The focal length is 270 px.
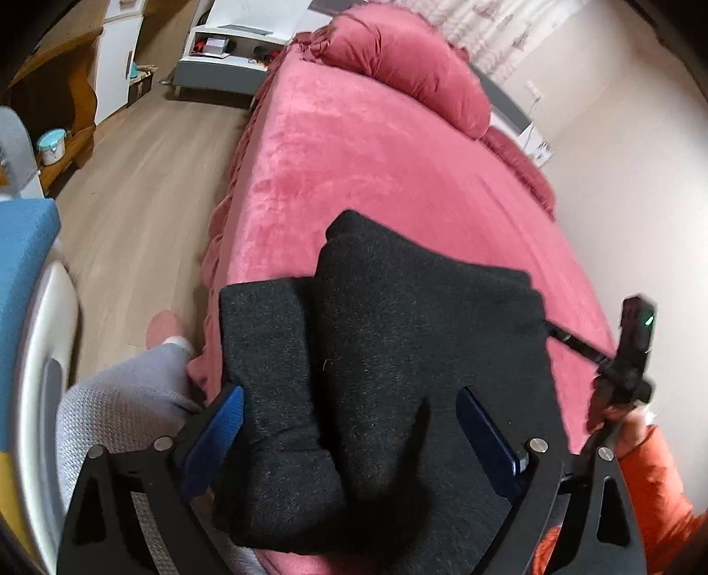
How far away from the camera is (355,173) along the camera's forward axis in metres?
0.322

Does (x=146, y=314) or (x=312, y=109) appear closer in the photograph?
(x=312, y=109)

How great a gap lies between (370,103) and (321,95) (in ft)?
0.483

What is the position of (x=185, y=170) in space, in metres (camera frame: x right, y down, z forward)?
(-0.608, -0.504, 0.774)

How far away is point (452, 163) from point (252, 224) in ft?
1.692

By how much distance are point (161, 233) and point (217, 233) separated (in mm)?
337

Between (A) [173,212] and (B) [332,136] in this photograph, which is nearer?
(B) [332,136]

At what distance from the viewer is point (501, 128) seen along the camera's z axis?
5.252ft

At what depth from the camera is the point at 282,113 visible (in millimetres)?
350

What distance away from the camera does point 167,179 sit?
0.722 m

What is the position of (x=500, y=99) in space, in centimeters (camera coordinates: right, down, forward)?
(113.7, -157.4, 137.1)

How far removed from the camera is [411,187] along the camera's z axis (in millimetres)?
364

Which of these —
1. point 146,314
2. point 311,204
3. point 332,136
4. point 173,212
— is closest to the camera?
point 311,204

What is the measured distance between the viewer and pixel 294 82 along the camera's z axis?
44.2 centimetres

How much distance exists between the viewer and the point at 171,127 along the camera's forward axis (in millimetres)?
832

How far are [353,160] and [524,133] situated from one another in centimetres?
233.3

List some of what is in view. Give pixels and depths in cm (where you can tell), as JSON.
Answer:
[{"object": "red bed", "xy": [398, 168], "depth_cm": 37.9}, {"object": "black garment", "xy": [398, 354]}]

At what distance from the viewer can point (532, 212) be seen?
0.847m
